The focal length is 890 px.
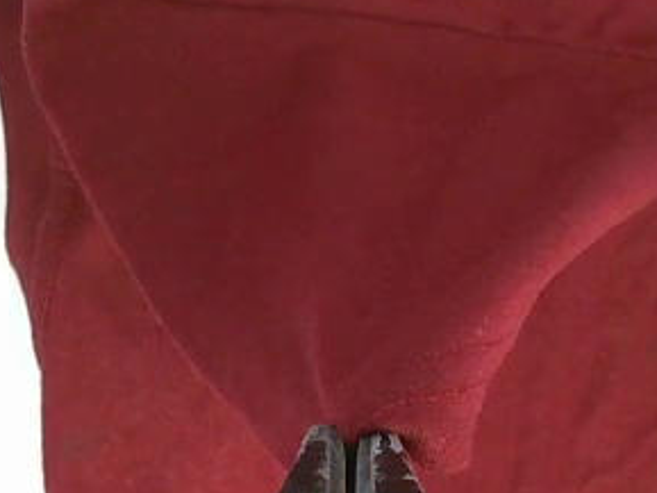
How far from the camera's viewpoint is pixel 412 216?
9.71 inches

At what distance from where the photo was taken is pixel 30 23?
0.792 ft

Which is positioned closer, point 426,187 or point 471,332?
point 471,332

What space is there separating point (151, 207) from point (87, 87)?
0.120ft

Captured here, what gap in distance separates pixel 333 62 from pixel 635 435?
0.182 meters

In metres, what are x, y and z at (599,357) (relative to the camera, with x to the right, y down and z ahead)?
(0.099, 0.041, 0.313)

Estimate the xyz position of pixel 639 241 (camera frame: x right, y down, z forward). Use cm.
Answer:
(11.2, -0.2, 31.0)

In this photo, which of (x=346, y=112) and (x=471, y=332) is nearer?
(x=471, y=332)

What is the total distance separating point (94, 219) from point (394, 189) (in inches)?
3.44

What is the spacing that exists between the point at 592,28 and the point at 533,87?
0.029m

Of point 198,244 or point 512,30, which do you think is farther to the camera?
point 512,30

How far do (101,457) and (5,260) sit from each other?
0.216 ft

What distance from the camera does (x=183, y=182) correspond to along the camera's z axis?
24.4 cm

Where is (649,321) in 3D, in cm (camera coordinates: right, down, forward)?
(11.9, 2.8, 31.6)

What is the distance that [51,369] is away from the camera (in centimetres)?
25.8

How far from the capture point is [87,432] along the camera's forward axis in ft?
0.866

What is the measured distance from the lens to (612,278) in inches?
12.18

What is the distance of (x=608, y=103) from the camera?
0.275m

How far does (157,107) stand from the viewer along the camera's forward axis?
247mm

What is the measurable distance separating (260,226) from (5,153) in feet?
0.257

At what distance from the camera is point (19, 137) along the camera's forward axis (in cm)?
25.4
